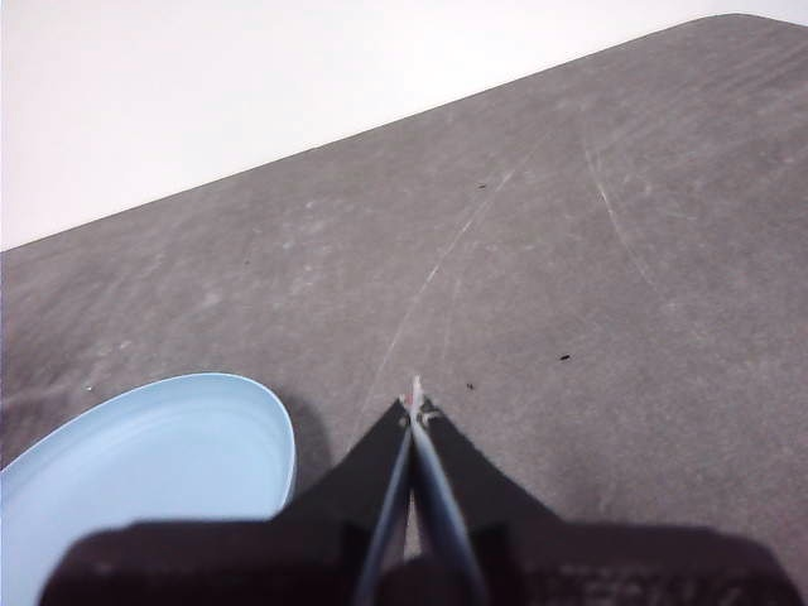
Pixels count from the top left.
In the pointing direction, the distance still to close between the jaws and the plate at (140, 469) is 15.1 cm.
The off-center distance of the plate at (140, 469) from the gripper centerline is 15.3 cm to the left.
